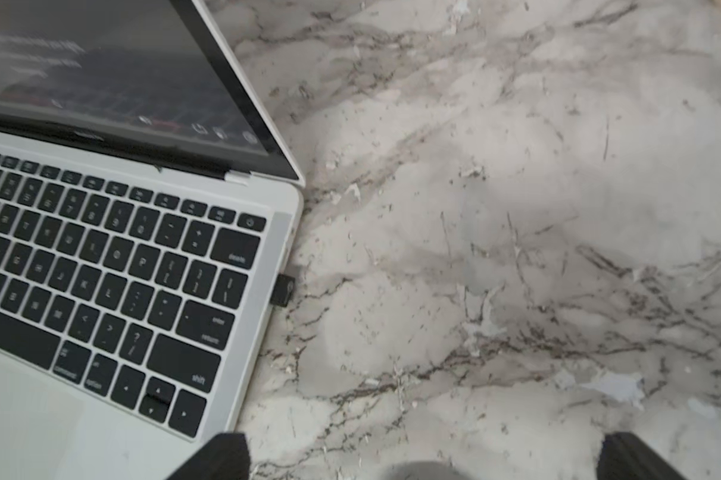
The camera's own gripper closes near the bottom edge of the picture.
Measured along the approach axis, the fingertips are short of the laptop by 4.4 inches.
For alignment with the laptop, the direction of travel is left.
